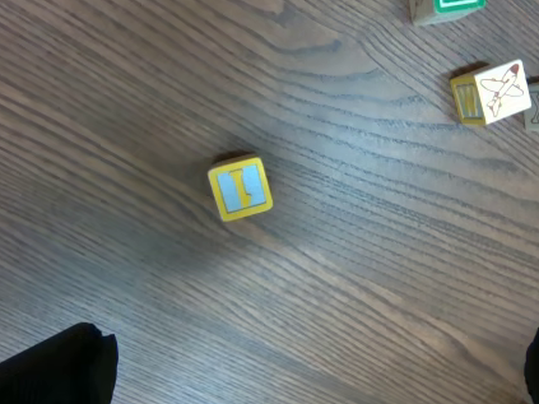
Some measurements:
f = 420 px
**Please find the distance between the yellow-faced cube near (237, 180) and the gripper's fingertips. [millimetres]**
about 141 mm

